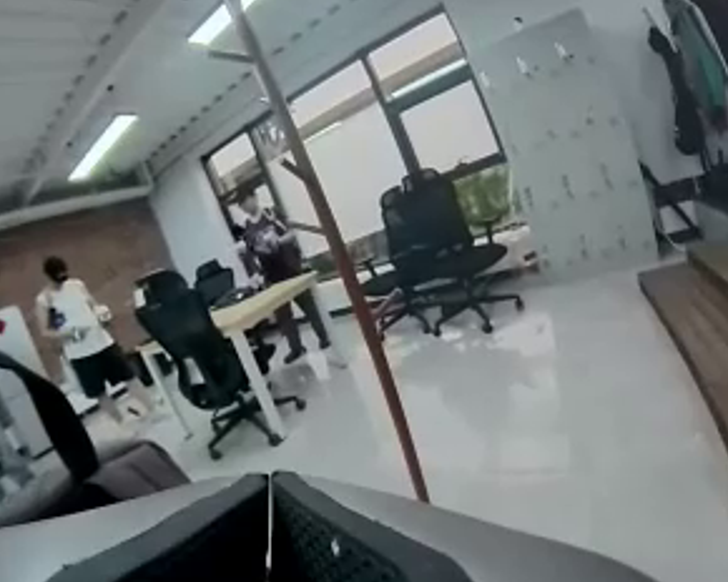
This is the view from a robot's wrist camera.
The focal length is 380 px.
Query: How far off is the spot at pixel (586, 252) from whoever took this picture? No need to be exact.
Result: About 277 cm.
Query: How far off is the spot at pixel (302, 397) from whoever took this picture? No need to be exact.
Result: About 251 cm.
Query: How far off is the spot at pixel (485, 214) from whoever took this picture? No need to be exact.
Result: About 366 cm.
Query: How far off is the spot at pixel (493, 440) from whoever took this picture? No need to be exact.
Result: About 154 cm.
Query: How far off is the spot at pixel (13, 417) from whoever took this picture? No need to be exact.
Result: About 256 cm.
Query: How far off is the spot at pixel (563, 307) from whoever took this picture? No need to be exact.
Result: About 250 cm.
